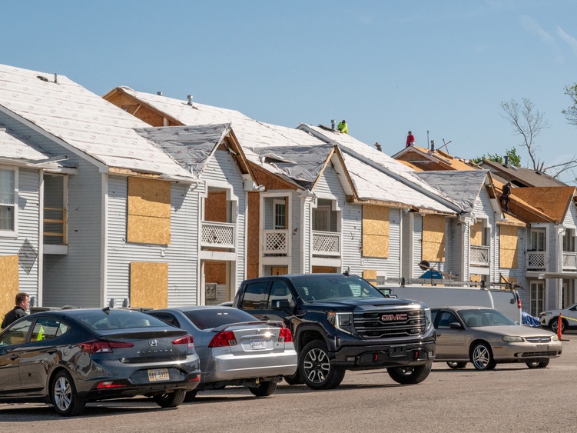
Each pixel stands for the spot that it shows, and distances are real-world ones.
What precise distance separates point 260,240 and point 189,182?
685 centimetres

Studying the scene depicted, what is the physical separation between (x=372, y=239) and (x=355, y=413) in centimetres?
3435

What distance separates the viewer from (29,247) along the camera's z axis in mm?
34081

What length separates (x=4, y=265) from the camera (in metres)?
33.2

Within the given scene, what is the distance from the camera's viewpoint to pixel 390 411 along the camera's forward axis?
1493 centimetres

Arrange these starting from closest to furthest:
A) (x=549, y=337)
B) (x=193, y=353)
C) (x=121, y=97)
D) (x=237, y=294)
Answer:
(x=193, y=353), (x=237, y=294), (x=549, y=337), (x=121, y=97)

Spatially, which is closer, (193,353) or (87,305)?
(193,353)

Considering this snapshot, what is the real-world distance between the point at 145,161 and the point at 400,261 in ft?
56.4

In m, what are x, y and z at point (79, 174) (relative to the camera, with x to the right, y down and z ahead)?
(-6.74, -1.36, 35.91)

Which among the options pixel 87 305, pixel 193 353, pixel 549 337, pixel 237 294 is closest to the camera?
pixel 193 353

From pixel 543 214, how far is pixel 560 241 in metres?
1.79

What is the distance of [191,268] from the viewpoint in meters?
39.9

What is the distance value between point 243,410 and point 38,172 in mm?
20444

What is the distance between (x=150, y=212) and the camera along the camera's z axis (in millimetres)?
37736

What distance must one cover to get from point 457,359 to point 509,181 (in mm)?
46060

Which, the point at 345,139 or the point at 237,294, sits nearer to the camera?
the point at 237,294

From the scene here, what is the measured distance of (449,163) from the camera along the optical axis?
6666cm

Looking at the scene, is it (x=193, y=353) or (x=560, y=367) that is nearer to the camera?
(x=193, y=353)

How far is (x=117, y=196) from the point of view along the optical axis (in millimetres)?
36183

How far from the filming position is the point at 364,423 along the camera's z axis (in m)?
13.7

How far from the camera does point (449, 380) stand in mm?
21579

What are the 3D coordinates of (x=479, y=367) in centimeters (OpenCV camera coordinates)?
(440, 346, 2550)

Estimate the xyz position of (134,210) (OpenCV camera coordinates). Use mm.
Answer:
(-5128, -204, 36928)
